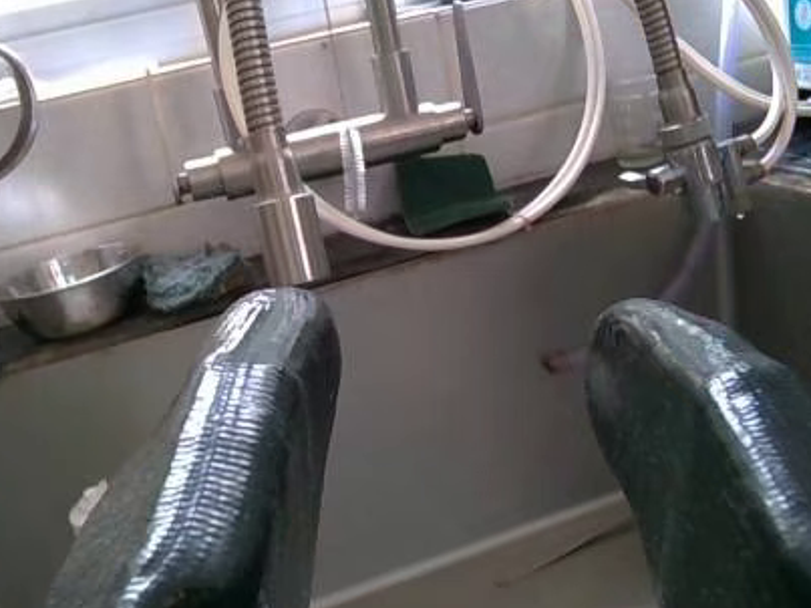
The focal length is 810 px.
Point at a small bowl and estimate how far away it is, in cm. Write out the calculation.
Location: (67, 296)
Opposite edges: (7, 312), (139, 277)
Span in the image = √((139 - 7)² + (312 - 277)²) = 137 px
Physical span ≈ 7.5 cm
Distance from the camera = focal length · physical span / span in the image = 810 · 7.5 / 137 = 44.3 cm
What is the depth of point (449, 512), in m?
0.566
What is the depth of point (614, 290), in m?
0.550
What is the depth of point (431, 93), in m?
0.513
